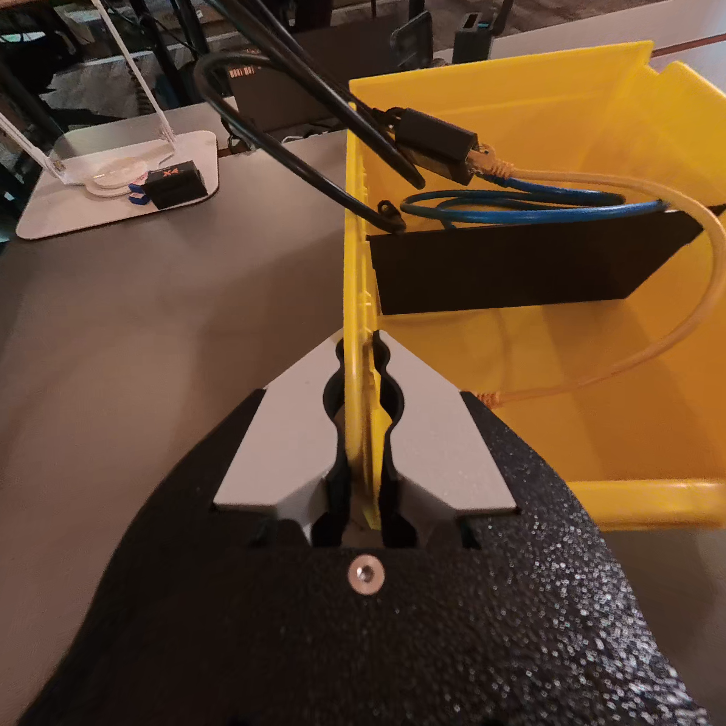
Q: How far from the camera would you say the spot at (725, 216) is? Give it in cm.
A: 16.2 centimetres
Q: Of the spot at (289, 235) and the spot at (681, 540), which one is farther from the camera?
A: The spot at (289, 235)
Q: I need to know: is the spot at (131, 300) over 40 centimetres from the camera? Return a boolean.
A: False
Q: Which one is deeper in the image, the spot at (376, 425) or the spot at (119, 356)?
A: The spot at (119, 356)
Q: Give me the range from the camera to the spot at (41, 522). Give it in cm.
A: 19.1 centimetres
